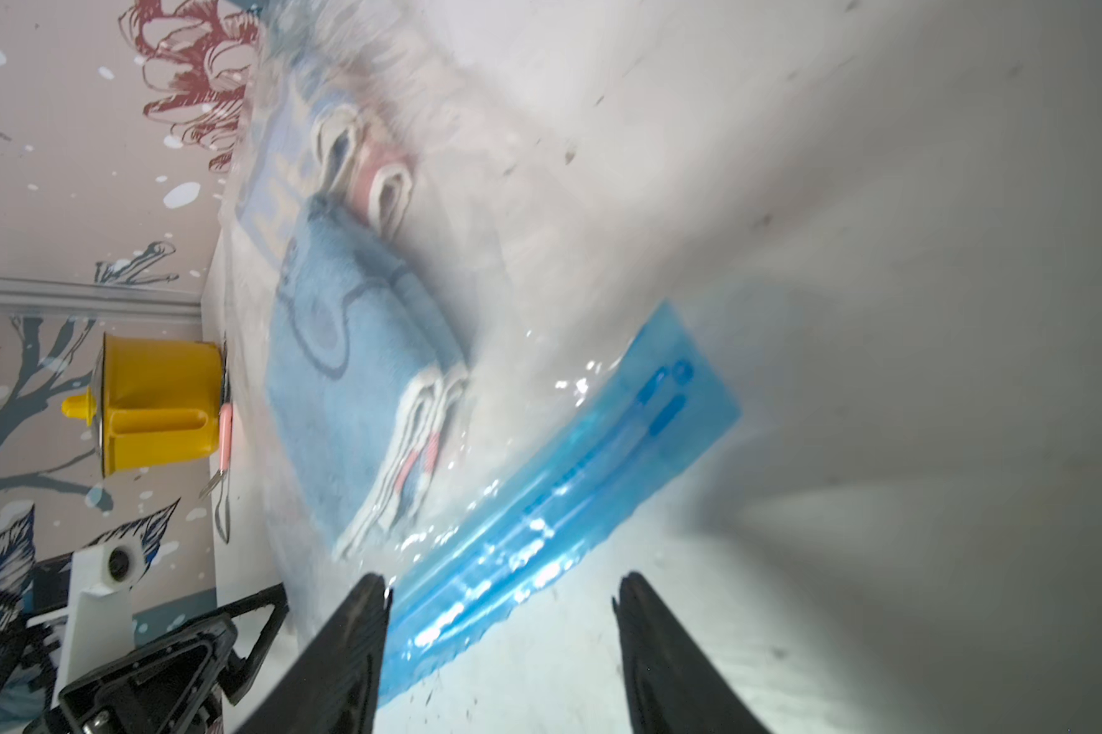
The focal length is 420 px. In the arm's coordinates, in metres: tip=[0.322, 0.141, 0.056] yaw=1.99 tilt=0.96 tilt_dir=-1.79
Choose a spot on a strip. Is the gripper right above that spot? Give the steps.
Strip: pixel (587, 454)
Spot straight below the gripper: (619, 544)
Gap right in the picture: about -0.009 m
Gap up in the picture: about 0.024 m
Picture right, in the arm's axes = (cos(yaw), sin(yaw)) = (cos(1.99), sin(1.99)) = (-0.407, 0.913)
Picture up, in the arm's axes = (-sin(yaw), cos(yaw)) = (-0.913, -0.407)
Move = gap right * picture right + gap up * picture up = -0.009 * (-0.407, 0.913) + 0.024 * (-0.913, -0.407) = (-0.018, -0.018) m
New position = tip + move = (0.322, 0.141) + (-0.018, -0.018) = (0.304, 0.123) m
Distance to move = sqrt((-0.018)^2 + (-0.018)^2) = 0.025 m
Lined up (within 0.02 m)? 0.025 >= 0.02, so no
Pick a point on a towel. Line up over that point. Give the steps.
Towel: pixel (347, 389)
Spot straight below the gripper: (619, 544)
Gap right in the picture: about -0.120 m
Gap up in the picture: about 0.041 m
Picture right, in the arm's axes = (cos(yaw), sin(yaw)) = (cos(1.99), sin(1.99)) = (-0.407, 0.913)
Picture up, in the arm's axes = (-sin(yaw), cos(yaw)) = (-0.913, -0.407)
Move = gap right * picture right + gap up * picture up = -0.120 * (-0.407, 0.913) + 0.041 * (-0.913, -0.407) = (0.011, -0.126) m
New position = tip + move = (0.322, 0.141) + (0.011, -0.126) = (0.333, 0.015) m
Distance to move = sqrt(0.011^2 + (-0.126)^2) = 0.126 m
Lined up to begin with (within 0.02 m)? 0.126 >= 0.02, so no
